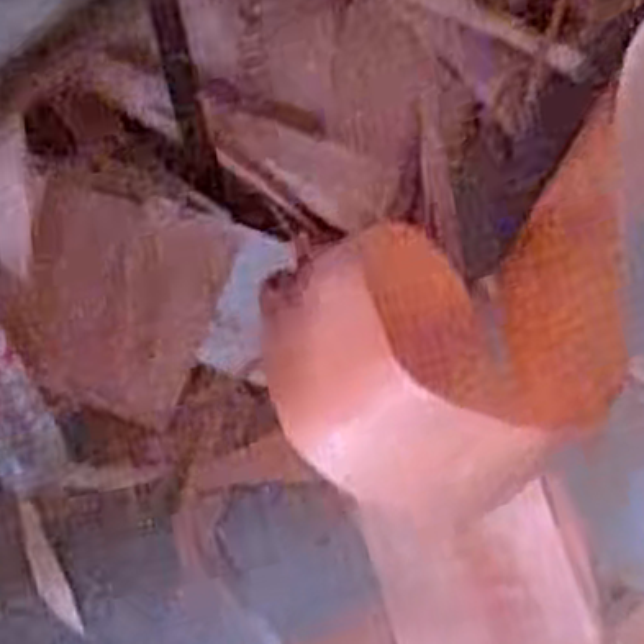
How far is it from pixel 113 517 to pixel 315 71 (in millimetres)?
451

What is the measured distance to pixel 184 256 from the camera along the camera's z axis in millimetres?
1204

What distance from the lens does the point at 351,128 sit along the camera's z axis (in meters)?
1.25

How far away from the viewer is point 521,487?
43.31 inches

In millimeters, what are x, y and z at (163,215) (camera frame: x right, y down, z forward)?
(-150, -101, 1227)

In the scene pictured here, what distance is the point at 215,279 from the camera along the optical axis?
1187mm

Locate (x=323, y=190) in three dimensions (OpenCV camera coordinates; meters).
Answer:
(0.001, -0.127, 1.261)

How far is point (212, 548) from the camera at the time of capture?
1.17 metres

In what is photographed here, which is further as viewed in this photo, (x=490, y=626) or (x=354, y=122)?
(x=354, y=122)

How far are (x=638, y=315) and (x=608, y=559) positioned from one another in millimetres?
229

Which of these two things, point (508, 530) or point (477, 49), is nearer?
point (508, 530)

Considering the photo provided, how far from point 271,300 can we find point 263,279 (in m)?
0.02

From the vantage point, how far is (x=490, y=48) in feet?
4.35

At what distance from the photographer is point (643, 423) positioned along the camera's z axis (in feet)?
4.09

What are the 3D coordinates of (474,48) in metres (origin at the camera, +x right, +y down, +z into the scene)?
(0.153, -0.276, 1.318)

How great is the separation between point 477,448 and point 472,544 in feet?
0.31

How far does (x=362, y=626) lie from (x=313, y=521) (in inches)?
3.86

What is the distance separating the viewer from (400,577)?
3.747 ft

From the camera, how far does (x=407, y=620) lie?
1148mm
